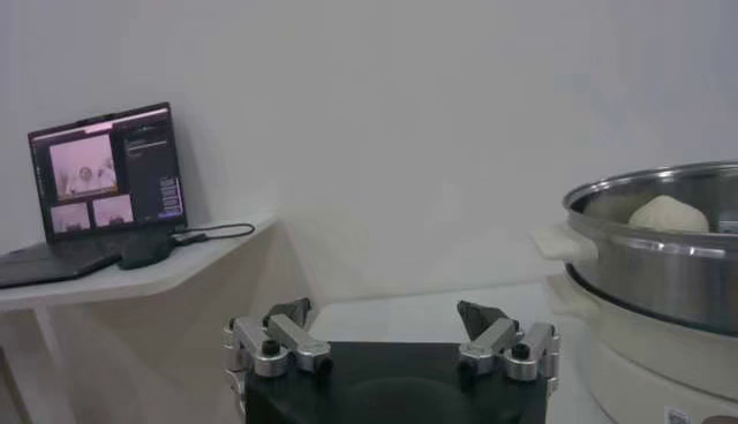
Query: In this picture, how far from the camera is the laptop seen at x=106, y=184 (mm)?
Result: around 779 mm
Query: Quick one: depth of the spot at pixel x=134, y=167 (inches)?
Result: around 30.1 in
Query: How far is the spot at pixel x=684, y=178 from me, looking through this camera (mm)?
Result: around 446 mm
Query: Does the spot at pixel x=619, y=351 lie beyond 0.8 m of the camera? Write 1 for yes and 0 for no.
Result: 0
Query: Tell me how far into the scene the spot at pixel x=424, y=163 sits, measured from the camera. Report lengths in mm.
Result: around 710 mm
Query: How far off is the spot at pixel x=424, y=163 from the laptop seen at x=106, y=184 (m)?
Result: around 0.654 m
